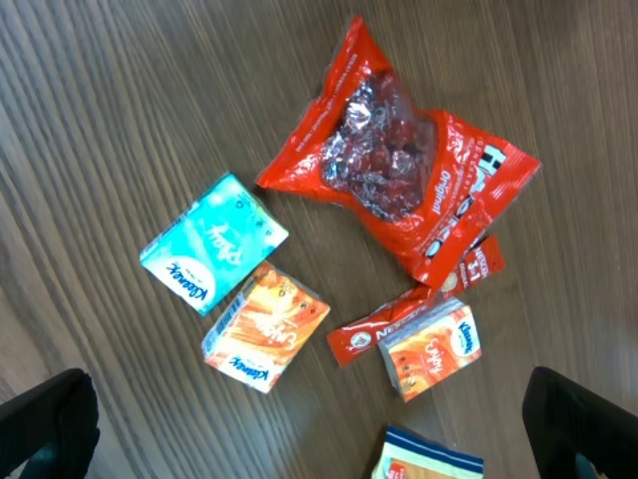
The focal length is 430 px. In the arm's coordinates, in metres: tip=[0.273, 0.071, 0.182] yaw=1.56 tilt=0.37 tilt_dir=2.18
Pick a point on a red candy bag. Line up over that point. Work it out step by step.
Red candy bag: pixel (384, 159)
Spot straight below the gripper: (221, 230)
Error right in the image ~ 0.099 m
Error up in the image ~ 0.040 m
Image right, in the arm's axes = (cos(yaw), sin(yaw)) = (cos(1.56), sin(1.56)) = (0.011, 1.000)
Image up, in the arm's axes = (-sin(yaw), cos(yaw)) = (-1.000, 0.011)
Move = error right * image right + error up * image up = 0.099 * (0.011, 1.000) + 0.040 * (-1.000, 0.011) = (-0.039, 0.099) m
Goal = tip + move = (0.273, 0.071) + (-0.039, 0.099) = (0.234, 0.170) m
Length of the move = sqrt((-0.039)**2 + 0.099**2) = 0.106 m
Already lined up (within 0.02 m)? 0.106 >= 0.02, so no
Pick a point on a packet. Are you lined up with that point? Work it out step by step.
Packet: pixel (263, 327)
Spot straight below the gripper: (221, 230)
Error right in the image ~ 0.024 m
Error up in the image ~ -0.066 m
Image right, in the arm's axes = (cos(yaw), sin(yaw)) = (cos(1.56), sin(1.56)) = (0.011, 1.000)
Image up, in the arm's axes = (-sin(yaw), cos(yaw)) = (-1.000, 0.011)
Move = error right * image right + error up * image up = 0.024 * (0.011, 1.000) + (-0.066) * (-1.000, 0.011) = (0.066, 0.023) m
Goal = tip + move = (0.273, 0.071) + (0.066, 0.023) = (0.339, 0.094) m
Length of the move = sqrt(0.066**2 + 0.023**2) = 0.070 m
Lined up (within 0.02 m)? 0.070 >= 0.02, so no
